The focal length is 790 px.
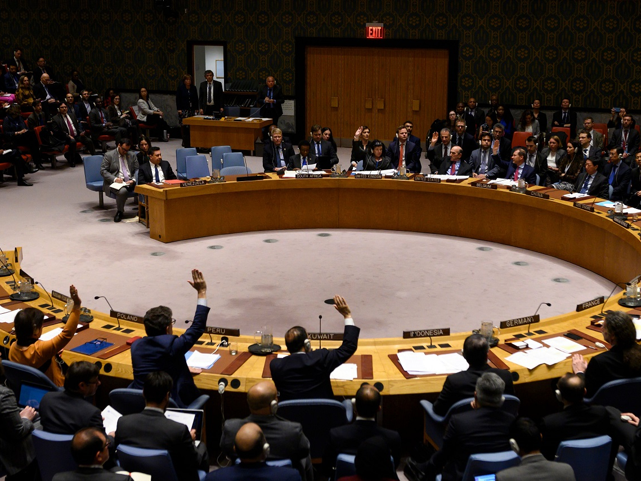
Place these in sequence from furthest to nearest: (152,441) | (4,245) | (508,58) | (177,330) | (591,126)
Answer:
(508,58)
(591,126)
(4,245)
(177,330)
(152,441)

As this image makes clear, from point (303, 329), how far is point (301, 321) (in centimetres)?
310

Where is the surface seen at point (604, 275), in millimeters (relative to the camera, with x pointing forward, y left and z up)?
(9374, -3378, -419)

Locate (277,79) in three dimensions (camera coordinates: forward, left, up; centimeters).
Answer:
(1836, 99, 373)

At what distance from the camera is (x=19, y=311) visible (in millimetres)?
5294

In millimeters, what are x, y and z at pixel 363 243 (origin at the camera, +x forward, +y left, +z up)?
(10908, -591, -35)

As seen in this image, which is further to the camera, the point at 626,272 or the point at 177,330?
the point at 626,272

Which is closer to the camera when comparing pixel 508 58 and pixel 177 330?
pixel 177 330

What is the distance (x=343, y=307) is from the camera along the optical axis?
199 inches

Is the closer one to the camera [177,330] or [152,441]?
[152,441]

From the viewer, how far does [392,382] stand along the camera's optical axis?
16.5 ft

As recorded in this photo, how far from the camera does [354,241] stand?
36.1ft

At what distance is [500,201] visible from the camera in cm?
1076

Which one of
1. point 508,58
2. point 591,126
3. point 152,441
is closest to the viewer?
point 152,441

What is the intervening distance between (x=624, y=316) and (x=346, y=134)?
13.6 m

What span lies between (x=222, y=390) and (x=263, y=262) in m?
5.06

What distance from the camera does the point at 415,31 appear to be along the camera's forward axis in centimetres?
1713

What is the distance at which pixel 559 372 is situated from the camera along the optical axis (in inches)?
206

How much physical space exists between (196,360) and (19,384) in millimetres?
1121

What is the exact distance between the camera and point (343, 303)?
502cm

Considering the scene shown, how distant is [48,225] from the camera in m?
11.5

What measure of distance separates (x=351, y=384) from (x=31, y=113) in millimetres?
12754

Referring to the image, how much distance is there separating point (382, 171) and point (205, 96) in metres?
7.53
